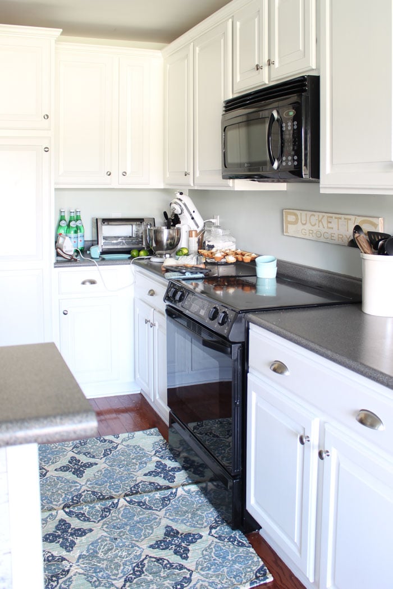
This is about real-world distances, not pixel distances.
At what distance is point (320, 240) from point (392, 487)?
154 centimetres

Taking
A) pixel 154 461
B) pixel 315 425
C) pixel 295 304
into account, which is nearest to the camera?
pixel 315 425

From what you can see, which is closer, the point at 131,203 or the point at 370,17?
the point at 370,17

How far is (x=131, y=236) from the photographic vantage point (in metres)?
4.30

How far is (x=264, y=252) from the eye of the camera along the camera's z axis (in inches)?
134

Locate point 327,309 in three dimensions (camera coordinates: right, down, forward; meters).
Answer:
(0.50, 0.06, 2.30)

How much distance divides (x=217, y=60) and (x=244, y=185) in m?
0.69

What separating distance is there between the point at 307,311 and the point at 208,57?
1.74 metres

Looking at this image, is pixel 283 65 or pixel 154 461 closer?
pixel 283 65

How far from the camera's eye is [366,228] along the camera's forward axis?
2477mm

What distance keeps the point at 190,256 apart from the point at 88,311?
807 millimetres

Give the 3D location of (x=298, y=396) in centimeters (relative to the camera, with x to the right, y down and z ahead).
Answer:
(32, 32, 192)

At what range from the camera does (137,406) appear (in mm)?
3840

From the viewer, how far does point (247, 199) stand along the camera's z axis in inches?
142

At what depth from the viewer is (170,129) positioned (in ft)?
13.0

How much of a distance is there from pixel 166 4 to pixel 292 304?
220 centimetres

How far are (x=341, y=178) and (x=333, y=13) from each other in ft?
1.93

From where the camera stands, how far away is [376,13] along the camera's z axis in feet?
6.33

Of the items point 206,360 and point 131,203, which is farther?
point 131,203

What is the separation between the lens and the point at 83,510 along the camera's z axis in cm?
258

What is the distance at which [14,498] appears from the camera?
4.04 feet

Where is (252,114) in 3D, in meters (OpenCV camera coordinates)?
(0.26, -0.82, 2.74)

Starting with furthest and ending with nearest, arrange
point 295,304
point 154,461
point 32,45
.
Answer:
1. point 32,45
2. point 154,461
3. point 295,304
